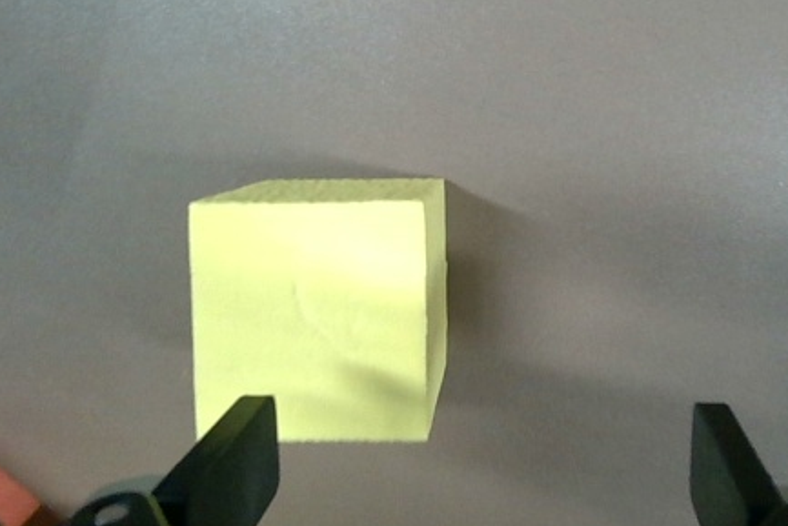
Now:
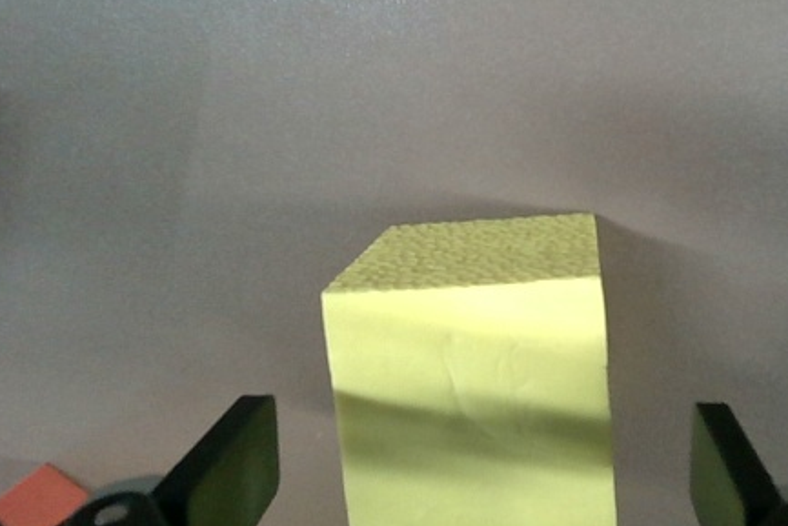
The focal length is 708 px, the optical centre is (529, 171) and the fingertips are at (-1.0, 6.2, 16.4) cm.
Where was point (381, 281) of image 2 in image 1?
[243, 199]
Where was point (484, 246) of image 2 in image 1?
[340, 189]
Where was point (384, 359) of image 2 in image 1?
[239, 263]
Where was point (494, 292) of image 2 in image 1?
[335, 209]
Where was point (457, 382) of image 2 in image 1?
[299, 288]
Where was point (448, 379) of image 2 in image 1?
[292, 285]
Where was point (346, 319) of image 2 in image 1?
[209, 225]
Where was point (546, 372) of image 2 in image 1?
[377, 287]
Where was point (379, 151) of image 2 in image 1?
[261, 113]
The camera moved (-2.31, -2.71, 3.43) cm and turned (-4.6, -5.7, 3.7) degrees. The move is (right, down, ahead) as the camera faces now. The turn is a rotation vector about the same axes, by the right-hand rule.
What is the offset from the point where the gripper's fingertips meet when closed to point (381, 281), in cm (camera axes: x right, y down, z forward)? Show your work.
Match in image 1: (243, 199)
Lens distortion: small
Without the rotation = (243, 199) rotated by (4.6, 5.7, -3.7) degrees = (323, 158)
Shift in y = 158 - 281 = -123 px
Pixels from centre = 158 - 171 = -13 px
Depth = (focal length · move down - pixels from centre · move ahead) / shift = (708 · (-2.71) - (-13) · 3.43) / (-123) = (-1918.68 - (-44.59)) / (-123) = -1874.09 / (-123) = 15.2 cm
Right of the camera = (x - centre x) · depth / focal length = (381 - 529) · 15.2 / 708 = -3.2 cm
Down from the camera = (y - centre y) · depth / focal length = (281 - 171) · 15.2 / 708 = 2.4 cm
Offset = (right, down, depth) - fingertips = (-3.2, 2.4, 15.2) - (-1.0, 6.2, 16.4) = (-2.2, -3.8, -1.2) cm
Would closing now pinch that exact spot? no
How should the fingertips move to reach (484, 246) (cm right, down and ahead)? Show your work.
Match in image 1: (340, 189)
Lens distortion: small
Without the rotation = (340, 189) rotated by (4.6, 5.7, -3.7) degrees = (413, 142)
Shift in y = 142 - 246 = -104 px
Pixels from centre = 142 - 171 = -29 px
Depth = (focal length · move down - pixels from centre · move ahead) / shift = (708 · (-2.71) - (-29) · 3.43) / (-104) = (-1918.68 - (-99.47)) / (-104) = -1819.21 / (-104) = 17.5 cm
Right of the camera = (x - centre x) · depth / focal length = (484 - 529) · 17.5 / 708 = -1.1 cm
Down from the camera = (y - centre y) · depth / focal length = (246 - 171) · 17.5 / 708 = 1.9 cm
Offset = (right, down, depth) - fingertips = (-1.1, 1.9, 17.5) - (-1.0, 6.2, 16.4) = (-0.1, -4.3, 1.1) cm
Would closing now pinch that exact spot? no
